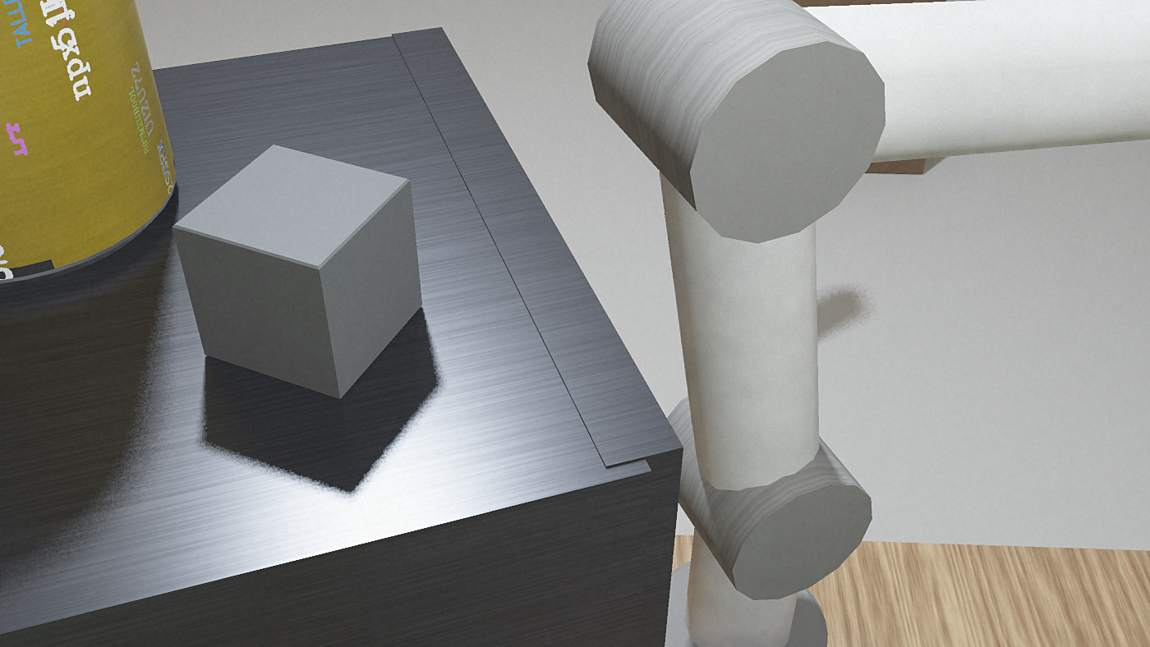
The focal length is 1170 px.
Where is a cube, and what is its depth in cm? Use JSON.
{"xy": [302, 268], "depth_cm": 22.1}
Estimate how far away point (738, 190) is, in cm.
44.9
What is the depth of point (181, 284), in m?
0.270
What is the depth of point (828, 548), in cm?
63.5
